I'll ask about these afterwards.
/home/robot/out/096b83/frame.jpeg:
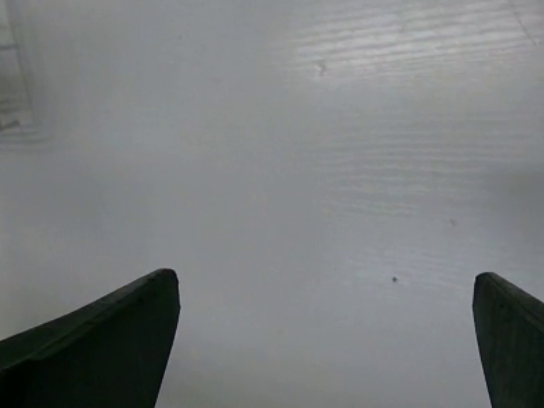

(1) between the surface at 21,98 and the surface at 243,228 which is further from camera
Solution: the surface at 21,98
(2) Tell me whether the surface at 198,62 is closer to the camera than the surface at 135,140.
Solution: yes
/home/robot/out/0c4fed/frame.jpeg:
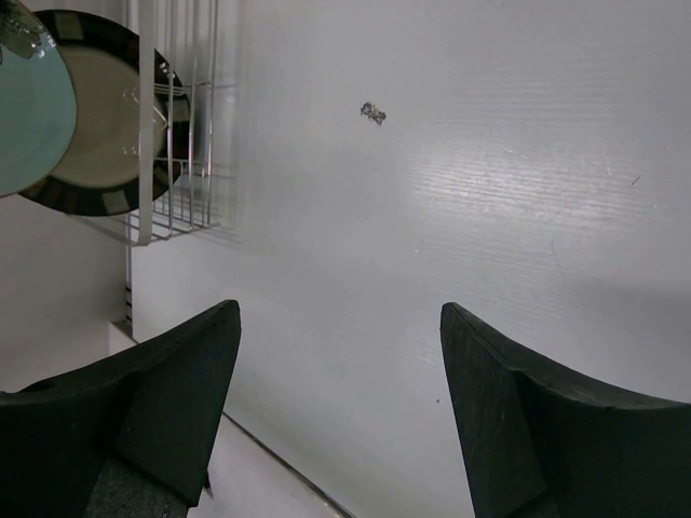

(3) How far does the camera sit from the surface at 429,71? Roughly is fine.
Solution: 321 millimeters
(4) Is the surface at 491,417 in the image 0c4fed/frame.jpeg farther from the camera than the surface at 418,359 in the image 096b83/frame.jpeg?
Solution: no
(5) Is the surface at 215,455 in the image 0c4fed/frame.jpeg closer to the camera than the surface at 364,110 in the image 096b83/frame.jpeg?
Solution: no
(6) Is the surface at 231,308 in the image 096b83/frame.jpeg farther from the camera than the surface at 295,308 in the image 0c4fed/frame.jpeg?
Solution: no
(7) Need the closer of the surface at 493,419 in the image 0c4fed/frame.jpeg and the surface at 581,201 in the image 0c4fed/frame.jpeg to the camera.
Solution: the surface at 493,419 in the image 0c4fed/frame.jpeg
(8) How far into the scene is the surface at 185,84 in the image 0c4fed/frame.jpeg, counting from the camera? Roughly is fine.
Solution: 572 millimeters
